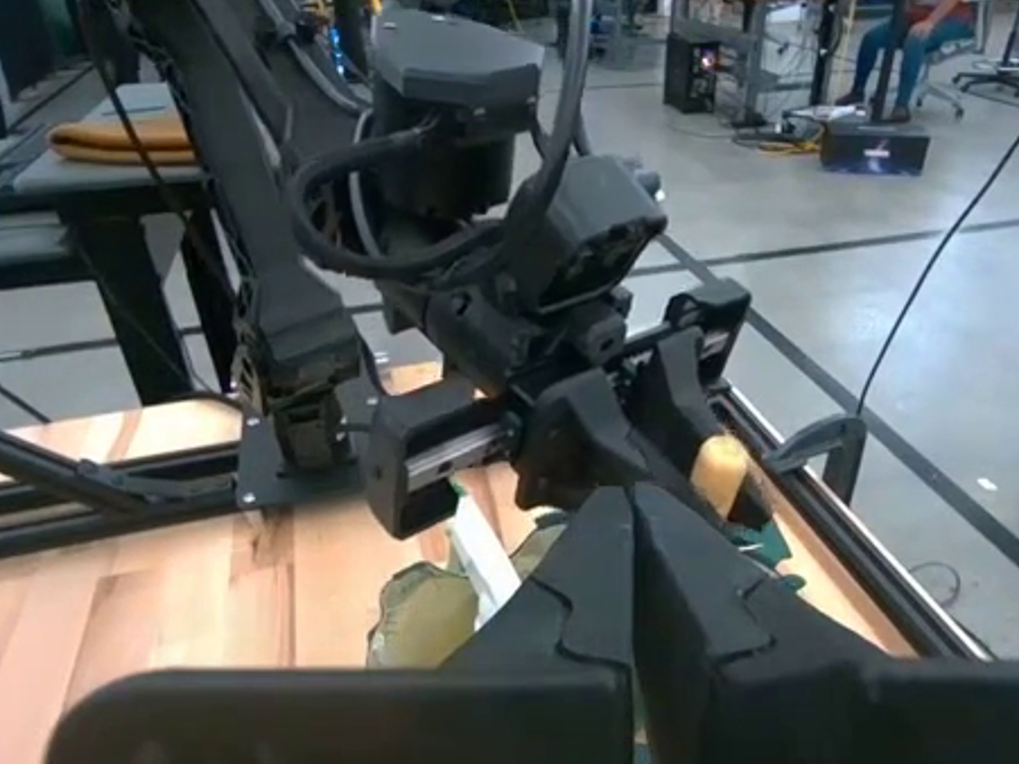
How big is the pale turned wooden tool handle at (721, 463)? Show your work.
Real span ≈ 2.2 cm
Edges: (705, 498), (734, 439)
Apparent span = √((734 - 705)² + (498 - 439)²) = 66 px
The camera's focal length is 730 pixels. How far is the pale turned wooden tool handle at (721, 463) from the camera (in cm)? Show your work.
Depth = focal length · real span / apparent span = 730 · 2.2 / 66 = 24.3 cm
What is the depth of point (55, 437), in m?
0.665
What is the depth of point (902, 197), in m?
3.798
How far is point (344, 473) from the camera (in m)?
0.603
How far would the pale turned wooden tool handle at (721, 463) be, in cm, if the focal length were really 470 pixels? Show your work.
Depth = focal length · real span / apparent span = 470 · 2.2 / 66 = 15.7 cm
